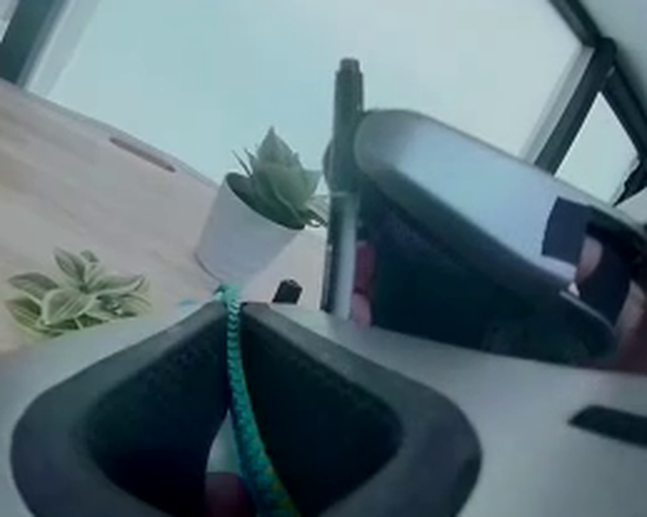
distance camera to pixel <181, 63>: 31.3 inches
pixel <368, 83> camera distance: 40.0 inches
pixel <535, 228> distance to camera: 4.2 inches
